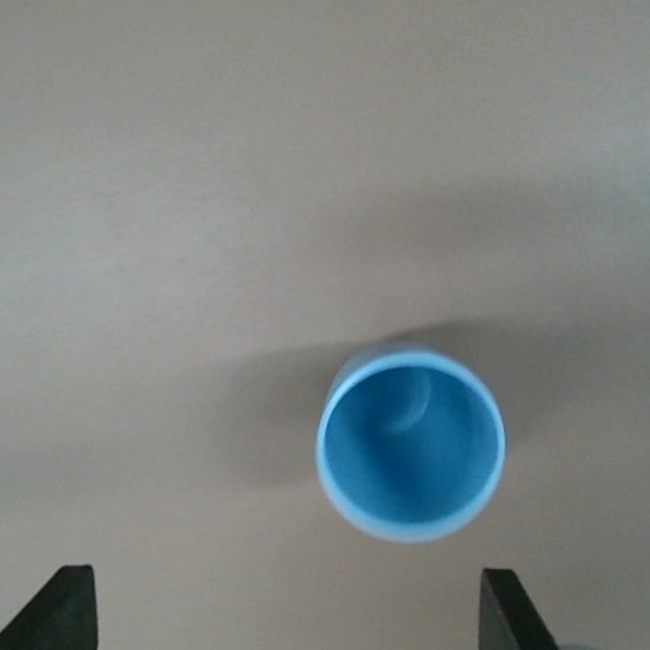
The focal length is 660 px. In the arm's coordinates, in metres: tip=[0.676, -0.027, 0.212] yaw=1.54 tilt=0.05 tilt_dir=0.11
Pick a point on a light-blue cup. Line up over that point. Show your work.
Light-blue cup: pixel (411, 438)
Spot straight below the gripper: (307, 420)
Offset right in the picture ≈ 0.057 m
Offset up in the picture ≈ -0.010 m
Picture right, in the arm's axes = (cos(yaw), sin(yaw)) = (cos(1.54), sin(1.54)) = (0.031, 1.000)
Picture up, in the arm's axes = (-sin(yaw), cos(yaw)) = (-1.000, 0.031)
Move = offset right · picture right + offset up · picture up = 0.057 · (0.031, 1.000) + (-0.010) · (-1.000, 0.031) = (0.012, 0.057) m
Target = tip + move = (0.676, -0.027) + (0.012, 0.057) = (0.688, 0.030) m
Distance to move = √(0.012² + 0.057²) = 0.058 m
Lined up already (within 0.02 m)? 0.058 ≥ 0.02, so no
